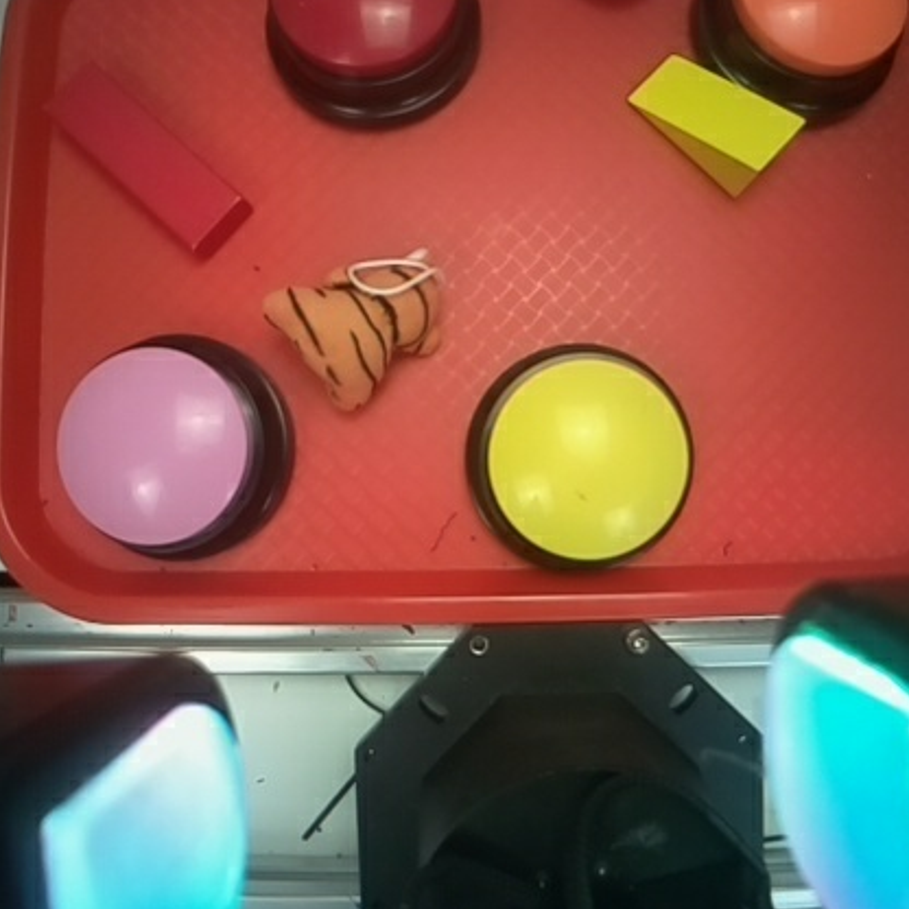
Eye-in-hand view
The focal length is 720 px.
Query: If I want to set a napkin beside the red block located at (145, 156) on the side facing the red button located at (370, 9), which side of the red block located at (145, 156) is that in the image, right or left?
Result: Right.
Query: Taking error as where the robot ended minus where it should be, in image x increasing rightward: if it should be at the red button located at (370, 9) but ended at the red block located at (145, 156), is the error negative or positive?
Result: Negative.
